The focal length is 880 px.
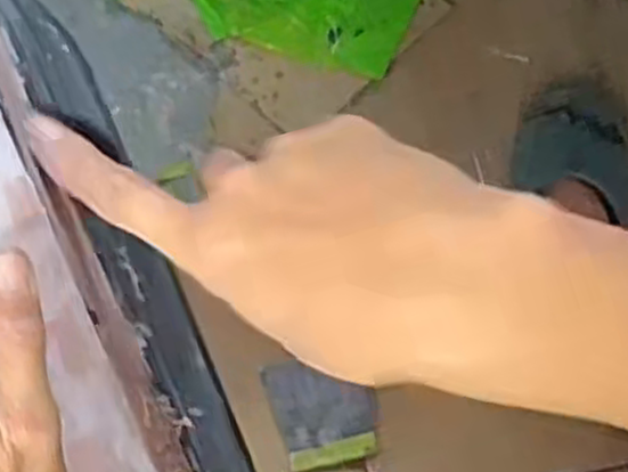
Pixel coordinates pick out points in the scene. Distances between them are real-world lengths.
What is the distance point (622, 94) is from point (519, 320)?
85.1 cm

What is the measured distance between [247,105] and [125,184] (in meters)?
0.64

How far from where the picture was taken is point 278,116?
0.93 meters

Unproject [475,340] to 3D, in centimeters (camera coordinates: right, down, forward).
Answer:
(4.2, 2.7, 23.3)

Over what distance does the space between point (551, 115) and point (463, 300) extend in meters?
0.74

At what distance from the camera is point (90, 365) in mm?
315

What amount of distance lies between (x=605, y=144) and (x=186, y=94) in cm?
44.0

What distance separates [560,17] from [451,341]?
0.89 metres

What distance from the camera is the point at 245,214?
270 mm

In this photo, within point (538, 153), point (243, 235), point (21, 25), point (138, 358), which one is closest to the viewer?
point (243, 235)

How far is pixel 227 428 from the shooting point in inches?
14.40

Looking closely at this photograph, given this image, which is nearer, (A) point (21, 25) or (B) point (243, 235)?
(B) point (243, 235)

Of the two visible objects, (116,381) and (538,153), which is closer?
(116,381)

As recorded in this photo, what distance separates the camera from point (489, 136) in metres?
0.94

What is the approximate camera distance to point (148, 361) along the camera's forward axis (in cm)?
35.6

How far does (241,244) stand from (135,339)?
4.05 inches

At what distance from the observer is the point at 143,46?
962 millimetres

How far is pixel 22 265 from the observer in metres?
0.28

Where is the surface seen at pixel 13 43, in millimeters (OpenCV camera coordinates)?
(-109, -69, 312)

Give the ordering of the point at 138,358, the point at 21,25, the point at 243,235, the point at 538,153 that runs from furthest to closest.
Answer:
1. the point at 538,153
2. the point at 138,358
3. the point at 21,25
4. the point at 243,235

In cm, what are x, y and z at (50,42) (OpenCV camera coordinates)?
(-9.5, -6.9, 31.1)

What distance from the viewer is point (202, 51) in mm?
956
